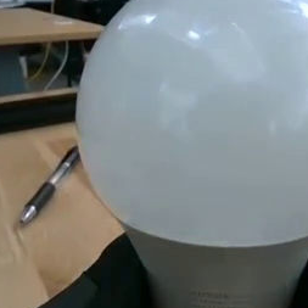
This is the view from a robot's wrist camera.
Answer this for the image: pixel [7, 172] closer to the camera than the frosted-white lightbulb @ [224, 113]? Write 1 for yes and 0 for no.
0
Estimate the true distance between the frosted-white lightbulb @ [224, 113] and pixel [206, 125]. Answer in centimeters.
0.3
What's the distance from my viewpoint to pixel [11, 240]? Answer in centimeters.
28.3
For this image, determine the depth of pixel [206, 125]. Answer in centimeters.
5.5
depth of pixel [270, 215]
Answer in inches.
2.2
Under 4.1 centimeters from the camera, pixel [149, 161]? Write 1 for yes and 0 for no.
0
